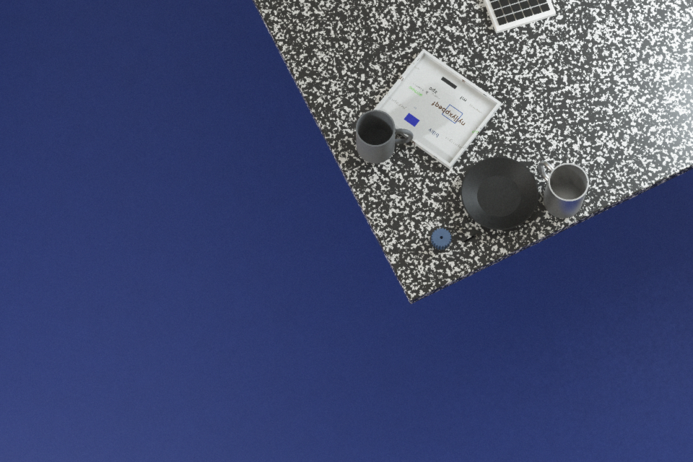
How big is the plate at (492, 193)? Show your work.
True span ≈ 15.3 cm
Opposite edges: (460, 193), (538, 193)
Span in the image = 538 − 460 = 78 px
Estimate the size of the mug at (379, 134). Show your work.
True span ≈ 9.5 cm
Opposite edges: (359, 155), (393, 121)
Span in the image = √((393 − 359)² + (155 − 121)²) = 48 px
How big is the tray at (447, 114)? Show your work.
True span ≈ 20.3 cm
Opposite edges: (400, 77), (475, 137)
Span in the image = √((475 − 400)² + (137 − 77)²) = 96 px
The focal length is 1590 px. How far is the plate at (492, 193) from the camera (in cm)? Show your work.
Distance from the camera = focal length × true span ÷ span in the image = 1590 × 15.3 ÷ 78 = 311.9 cm
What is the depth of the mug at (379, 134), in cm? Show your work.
Distance from the camera = focal length × true span ÷ span in the image = 1590 × 9.5 ÷ 48 = 314.7 cm
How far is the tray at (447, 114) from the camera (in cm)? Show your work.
Distance from the camera = focal length × true span ÷ span in the image = 1590 × 20.3 ÷ 96 = 336.2 cm
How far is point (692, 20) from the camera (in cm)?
327.8
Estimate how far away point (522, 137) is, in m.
3.21
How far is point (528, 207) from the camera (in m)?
3.15
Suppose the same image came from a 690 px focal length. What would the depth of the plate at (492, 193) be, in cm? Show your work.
Distance from the camera = focal length × true span ÷ span in the image = 690 × 15.3 ÷ 78 = 135.3 cm
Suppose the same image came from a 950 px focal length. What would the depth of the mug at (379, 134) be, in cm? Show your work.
Distance from the camera = focal length × true span ÷ span in the image = 950 × 9.5 ÷ 48 = 188.0 cm
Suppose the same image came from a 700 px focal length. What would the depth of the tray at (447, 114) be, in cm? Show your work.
Distance from the camera = focal length × true span ÷ span in the image = 700 × 20.3 ÷ 96 = 148.0 cm
